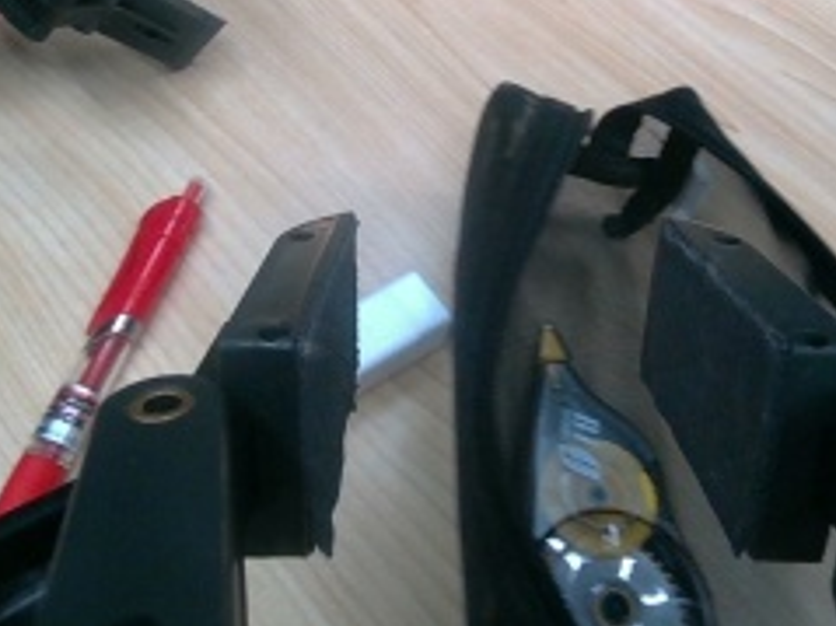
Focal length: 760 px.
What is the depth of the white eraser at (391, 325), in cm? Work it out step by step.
True size ≈ 2.2 cm
Endpoints: (373, 294), (412, 361)
Size in pixels = √((412 - 373)² + (361 - 294)²) = 78 px
Depth = focal length × true size / size in pixels = 760 × 2.2 / 78 = 21.4 cm
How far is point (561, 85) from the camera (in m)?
0.302
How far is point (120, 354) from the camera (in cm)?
21.0
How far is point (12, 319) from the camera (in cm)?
21.8
